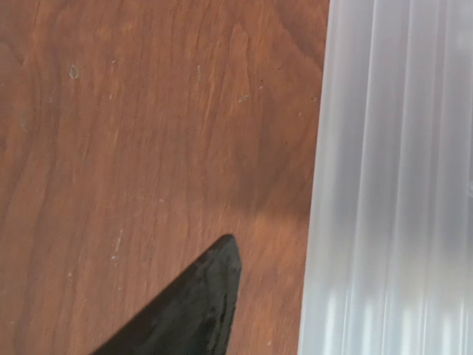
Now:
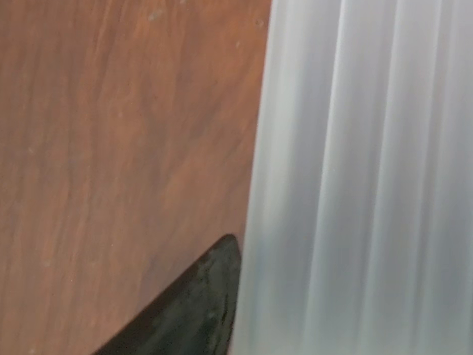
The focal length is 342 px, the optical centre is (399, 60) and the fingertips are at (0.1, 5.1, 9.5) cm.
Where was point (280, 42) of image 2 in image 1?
[328, 111]
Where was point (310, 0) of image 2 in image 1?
[347, 79]
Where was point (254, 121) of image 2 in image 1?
[312, 168]
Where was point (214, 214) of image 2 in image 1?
[289, 238]
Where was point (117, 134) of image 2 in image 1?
[220, 184]
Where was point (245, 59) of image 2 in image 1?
[305, 124]
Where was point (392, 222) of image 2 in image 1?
[410, 236]
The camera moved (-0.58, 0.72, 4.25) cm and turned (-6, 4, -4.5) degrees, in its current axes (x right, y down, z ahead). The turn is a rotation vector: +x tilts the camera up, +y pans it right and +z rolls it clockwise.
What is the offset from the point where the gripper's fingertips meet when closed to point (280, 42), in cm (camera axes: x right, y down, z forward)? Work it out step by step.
In image 1: (328, 111)
Lens distortion: small, but non-square pixels can throw off triangulation
Estimated depth: about 10.2 cm
Right of the camera = (x - centre x) * depth / focal length = (280 - 399) * 10.2 / 342 = -3.5 cm
Down from the camera = (y - centre y) * depth / focal length = (42 - 60) * 10.2 / 342 = -0.5 cm
From the fingertips = (right, down, depth) - fingertips = (-3.5, -0.5, 10.2) - (0.1, 5.1, 9.5) = (-3.6, -5.6, 0.7) cm
Is that point where the fingertips would close? no
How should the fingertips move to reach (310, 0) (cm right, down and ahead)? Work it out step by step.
In image 1: (347, 79)
Lens distortion: small, but non-square pixels can throw off triangulation
Estimated depth: about 10.2 cm
Right of the camera = (x - centre x) * depth / focal length = (310 - 399) * 10.2 / 342 = -2.7 cm
Down from the camera = (y - centre y) * depth / focal length = (0 - 60) * 10.2 / 342 = -1.8 cm
From the fingertips = (right, down, depth) - fingertips = (-2.7, -1.8, 10.2) - (0.1, 5.1, 9.5) = (-2.8, -6.9, 0.7) cm
Is that point where the fingertips would close? no
